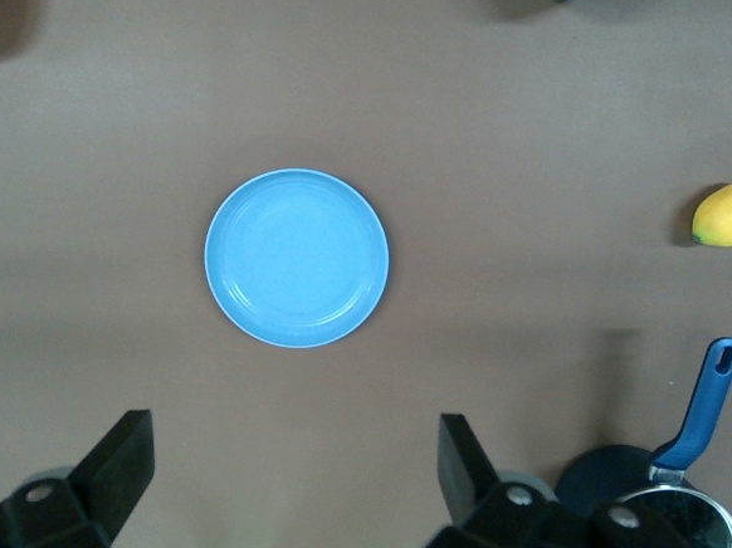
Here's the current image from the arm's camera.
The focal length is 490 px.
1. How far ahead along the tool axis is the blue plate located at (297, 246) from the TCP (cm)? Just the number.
37.8
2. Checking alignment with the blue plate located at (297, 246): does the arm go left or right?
left
